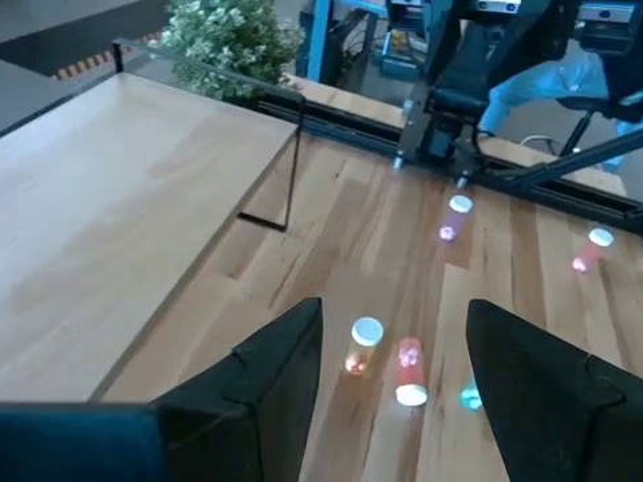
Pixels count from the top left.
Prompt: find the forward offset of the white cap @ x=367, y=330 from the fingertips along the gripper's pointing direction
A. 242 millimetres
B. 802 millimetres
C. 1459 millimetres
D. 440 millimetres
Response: A

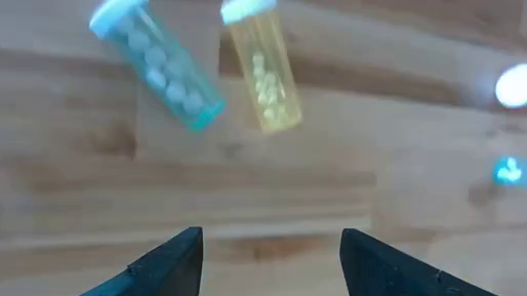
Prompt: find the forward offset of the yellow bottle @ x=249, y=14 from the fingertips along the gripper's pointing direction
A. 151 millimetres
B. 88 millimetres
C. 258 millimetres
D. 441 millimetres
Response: B

